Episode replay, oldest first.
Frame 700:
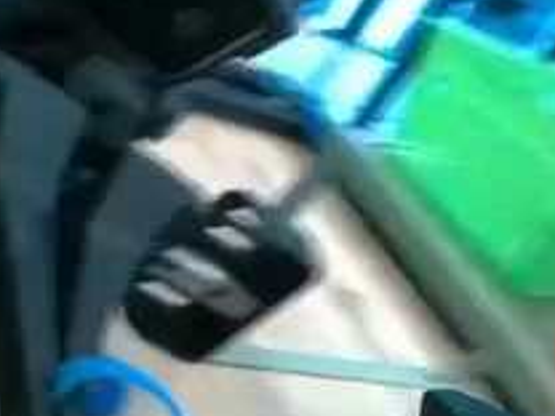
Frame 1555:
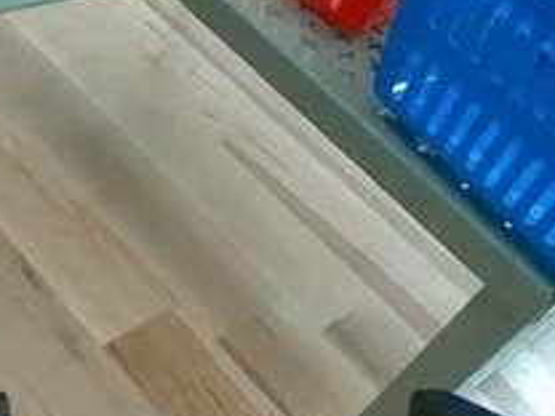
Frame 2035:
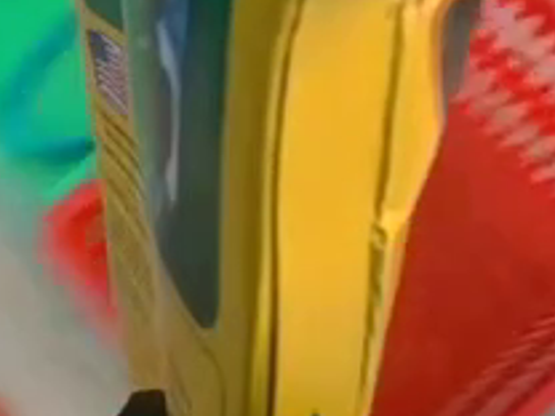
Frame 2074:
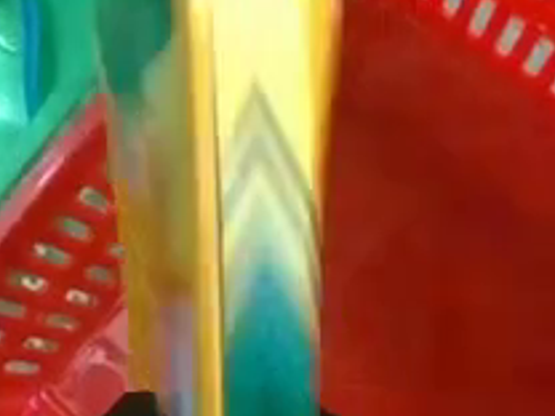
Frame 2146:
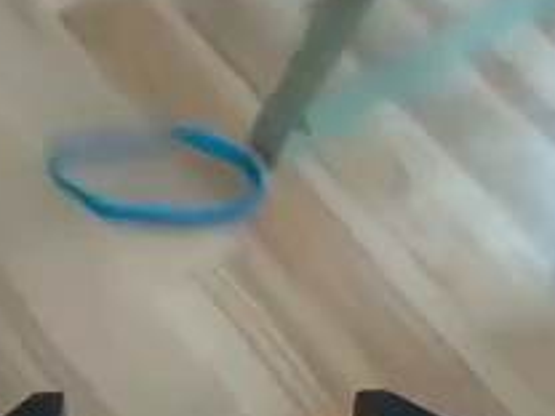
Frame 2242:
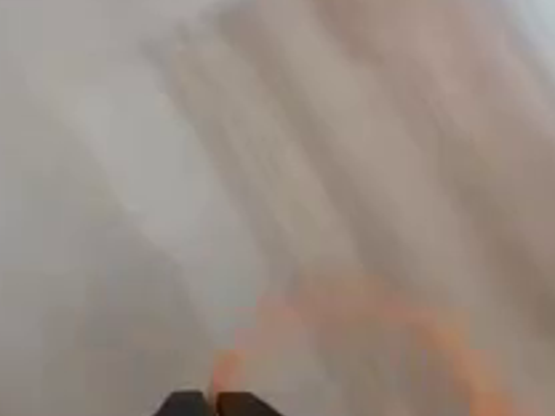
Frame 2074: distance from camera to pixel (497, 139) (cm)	19.1
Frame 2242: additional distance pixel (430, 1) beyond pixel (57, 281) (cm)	2.5
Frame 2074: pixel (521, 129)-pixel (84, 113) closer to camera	pixel (84, 113)
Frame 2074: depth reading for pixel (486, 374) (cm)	18.8
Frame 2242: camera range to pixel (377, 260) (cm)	15.1
